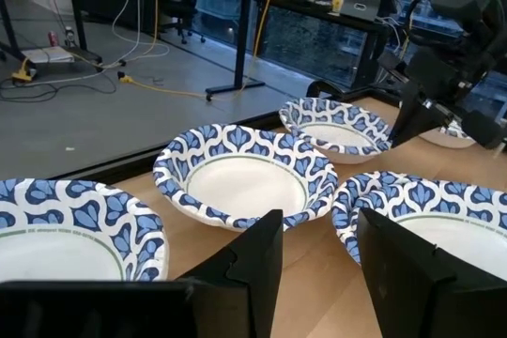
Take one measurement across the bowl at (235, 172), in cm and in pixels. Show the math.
True span ≈ 17.0 cm
Opposite edges: (155, 163), (332, 194)
Span in pixels = sqrt((332 - 155)^2 + (194 - 163)^2) = 180 px
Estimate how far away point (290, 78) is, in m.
3.435
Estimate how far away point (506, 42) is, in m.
0.337
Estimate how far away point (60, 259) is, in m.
0.220
